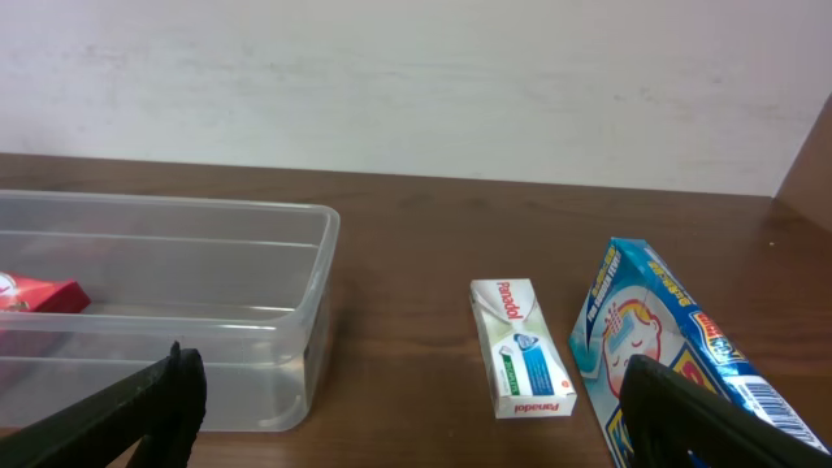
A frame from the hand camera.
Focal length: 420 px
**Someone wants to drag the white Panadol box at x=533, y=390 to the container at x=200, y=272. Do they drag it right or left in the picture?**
left

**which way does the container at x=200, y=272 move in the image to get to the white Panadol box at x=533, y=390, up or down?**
down

